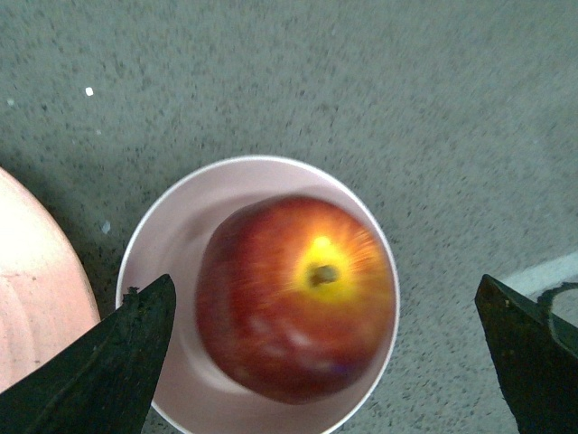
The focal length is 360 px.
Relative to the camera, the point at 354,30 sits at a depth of 25.9 cm.
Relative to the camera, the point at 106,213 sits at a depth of 17.3 cm.
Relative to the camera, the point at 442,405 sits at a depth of 21.1 cm.
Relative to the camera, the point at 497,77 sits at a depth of 29.4 cm.
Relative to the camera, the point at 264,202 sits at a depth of 14.3 cm.
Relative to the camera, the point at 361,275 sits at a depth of 12.9 cm.
